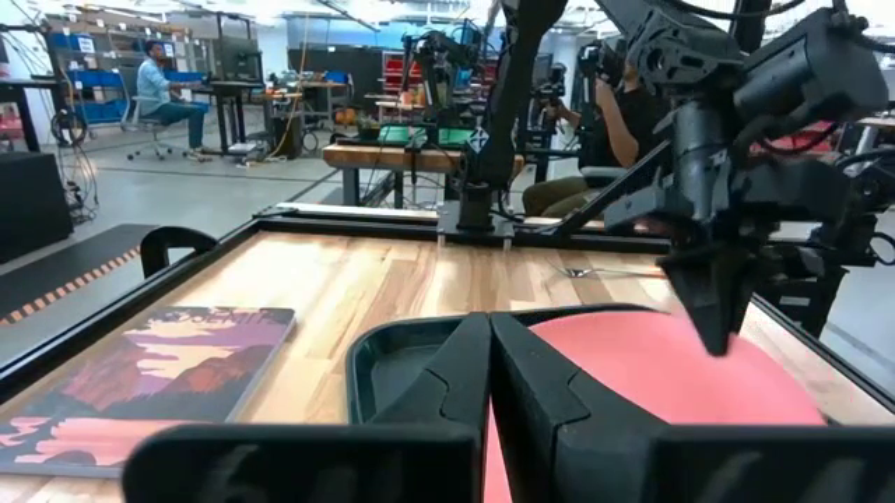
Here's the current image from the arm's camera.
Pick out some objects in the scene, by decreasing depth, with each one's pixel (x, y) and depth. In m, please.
1. black monitor: [239, 59]; 4.792 m
2. blue storage bin: [108, 78]; 4.479 m
3. blue storage bin: [91, 112]; 4.407 m
4. wooden workbench: [347, 158]; 1.731 m
5. wooden workbench: [339, 288]; 0.576 m
6. colorful landscape book: [178, 365]; 0.398 m

